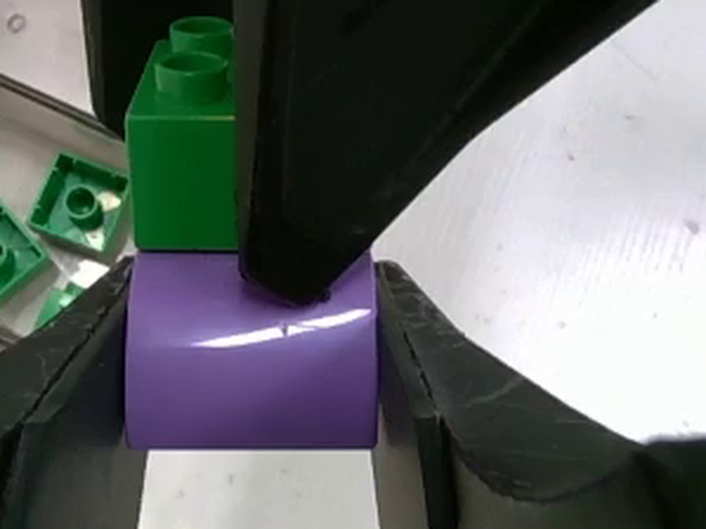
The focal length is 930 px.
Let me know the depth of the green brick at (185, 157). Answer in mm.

115 millimetres

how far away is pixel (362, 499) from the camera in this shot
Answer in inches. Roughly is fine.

15 inches

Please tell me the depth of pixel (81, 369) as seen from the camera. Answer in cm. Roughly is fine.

10 centimetres

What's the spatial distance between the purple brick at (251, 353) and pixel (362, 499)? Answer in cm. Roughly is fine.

27 centimetres

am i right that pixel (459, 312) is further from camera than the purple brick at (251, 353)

Yes

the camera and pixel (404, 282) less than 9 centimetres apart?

No

